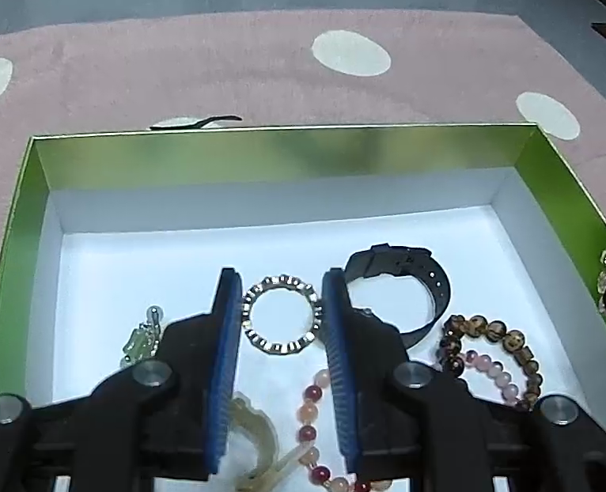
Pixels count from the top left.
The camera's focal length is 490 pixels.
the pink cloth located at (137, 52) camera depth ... 35.1 cm.
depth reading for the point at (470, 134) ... 24.9 cm.
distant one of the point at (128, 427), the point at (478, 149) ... The point at (478, 149).
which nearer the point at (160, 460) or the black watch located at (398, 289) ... The point at (160, 460).
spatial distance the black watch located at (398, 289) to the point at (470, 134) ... 9.3 cm.
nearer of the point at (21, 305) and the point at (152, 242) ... The point at (21, 305).
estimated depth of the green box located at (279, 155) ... 23.0 cm.
